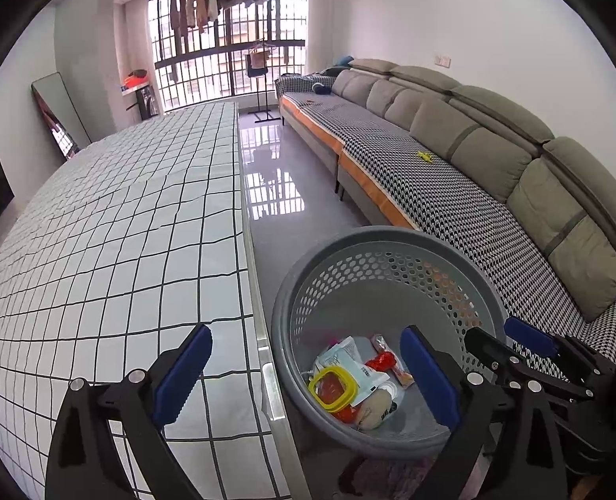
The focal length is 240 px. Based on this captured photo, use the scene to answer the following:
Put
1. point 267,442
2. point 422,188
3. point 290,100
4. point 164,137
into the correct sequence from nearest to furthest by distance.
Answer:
1. point 267,442
2. point 164,137
3. point 422,188
4. point 290,100

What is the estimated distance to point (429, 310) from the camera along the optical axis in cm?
32.0

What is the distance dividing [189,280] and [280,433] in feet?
0.498

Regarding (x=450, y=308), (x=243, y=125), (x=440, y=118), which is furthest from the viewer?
(x=243, y=125)

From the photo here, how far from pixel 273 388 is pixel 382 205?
91.2 cm

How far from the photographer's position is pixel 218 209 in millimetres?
275

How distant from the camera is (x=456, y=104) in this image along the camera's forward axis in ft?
3.678

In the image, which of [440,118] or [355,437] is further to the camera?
[440,118]

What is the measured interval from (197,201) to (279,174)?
1.608 meters

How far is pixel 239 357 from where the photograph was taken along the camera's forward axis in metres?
0.157

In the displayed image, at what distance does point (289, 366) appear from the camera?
175mm

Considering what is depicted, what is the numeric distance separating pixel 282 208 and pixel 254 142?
4.071ft

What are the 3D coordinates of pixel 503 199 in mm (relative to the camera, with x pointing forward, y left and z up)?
(886, -964, 261)

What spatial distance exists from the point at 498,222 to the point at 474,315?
0.787 metres

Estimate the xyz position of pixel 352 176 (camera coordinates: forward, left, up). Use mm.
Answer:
(1150, -218, 367)

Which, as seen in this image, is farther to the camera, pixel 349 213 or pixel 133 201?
pixel 349 213

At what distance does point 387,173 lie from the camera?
91.9cm

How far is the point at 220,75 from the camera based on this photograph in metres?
2.798

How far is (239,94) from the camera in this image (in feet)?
10.083

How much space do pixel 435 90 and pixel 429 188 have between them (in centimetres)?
104.3

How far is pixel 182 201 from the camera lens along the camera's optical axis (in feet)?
0.959

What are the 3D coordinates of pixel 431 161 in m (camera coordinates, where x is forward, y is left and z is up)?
(1.064, -0.626, 0.459)

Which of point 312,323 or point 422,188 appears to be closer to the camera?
point 312,323
